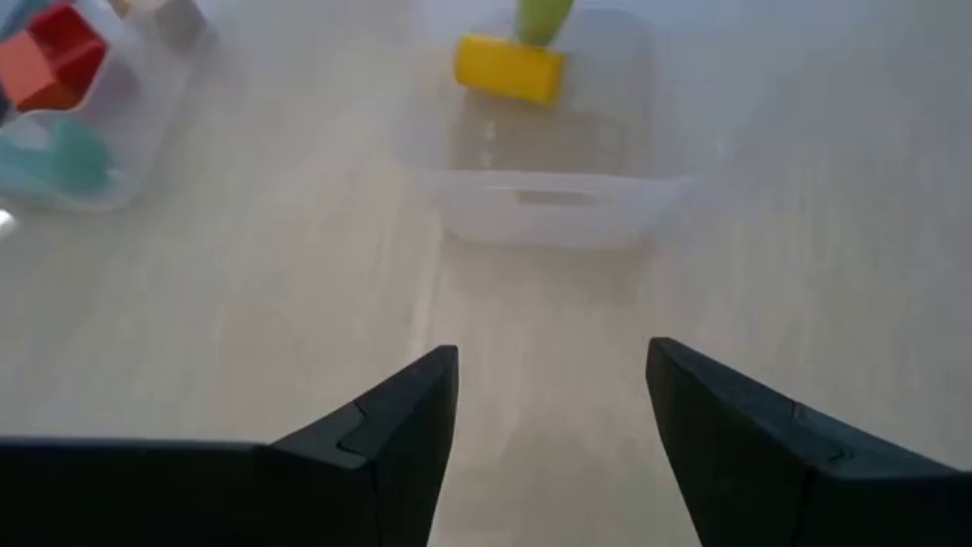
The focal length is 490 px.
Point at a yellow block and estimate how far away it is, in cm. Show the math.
Location: (504, 67)
Endpoints: (456, 55), (560, 80)
Span in the image = √((560 - 456)² + (80 - 55)²) = 107 px
Physical span ≈ 6.2 cm
Distance from the camera = focal length · physical span / span in the image = 490 · 6.2 / 107 = 28.4 cm
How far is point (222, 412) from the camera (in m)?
0.255
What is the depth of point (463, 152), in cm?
29.8
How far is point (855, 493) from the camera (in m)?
0.051
